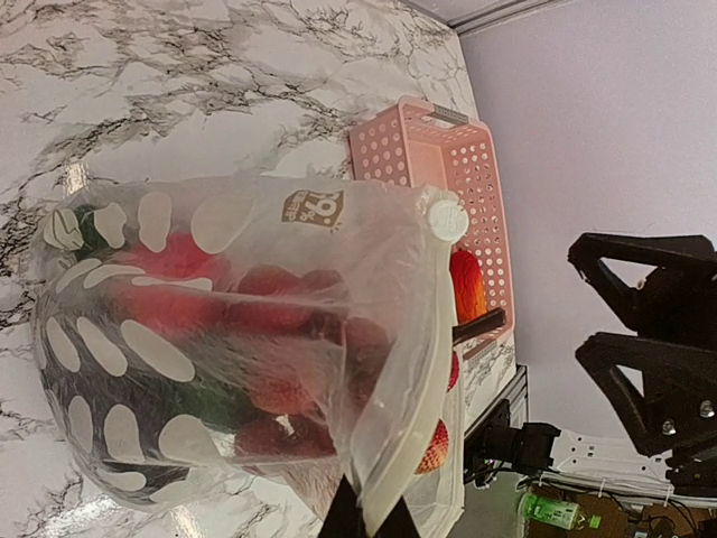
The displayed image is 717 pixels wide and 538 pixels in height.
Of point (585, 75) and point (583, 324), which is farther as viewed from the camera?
point (583, 324)

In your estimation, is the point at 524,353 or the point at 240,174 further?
the point at 524,353

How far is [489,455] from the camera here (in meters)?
0.583

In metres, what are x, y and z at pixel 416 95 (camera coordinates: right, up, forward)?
(0.074, 0.262, 0.505)

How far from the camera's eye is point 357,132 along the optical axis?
39.0 centimetres

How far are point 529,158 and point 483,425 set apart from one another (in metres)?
0.493

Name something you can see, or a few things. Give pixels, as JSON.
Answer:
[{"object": "zipper", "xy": [408, 426]}]

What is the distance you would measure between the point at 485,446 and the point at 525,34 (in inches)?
29.96

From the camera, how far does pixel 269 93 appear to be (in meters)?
0.329

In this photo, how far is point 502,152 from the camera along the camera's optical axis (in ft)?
2.219

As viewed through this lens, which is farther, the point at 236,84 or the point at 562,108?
the point at 562,108

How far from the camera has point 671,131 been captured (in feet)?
1.484

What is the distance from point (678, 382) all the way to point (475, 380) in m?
0.511

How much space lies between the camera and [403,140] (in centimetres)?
34.2

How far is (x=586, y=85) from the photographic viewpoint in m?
0.531

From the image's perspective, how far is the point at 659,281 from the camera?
0.508 ft

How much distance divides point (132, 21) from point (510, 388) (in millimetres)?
802

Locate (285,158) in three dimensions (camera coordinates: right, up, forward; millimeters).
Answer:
(-76, 112, 342)
